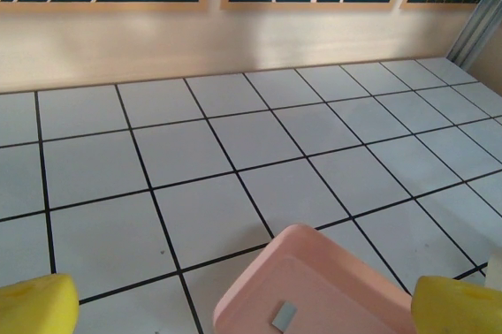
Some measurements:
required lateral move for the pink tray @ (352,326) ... right
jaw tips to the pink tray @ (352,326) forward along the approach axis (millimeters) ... 140
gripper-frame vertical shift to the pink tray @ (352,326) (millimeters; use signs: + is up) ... -187
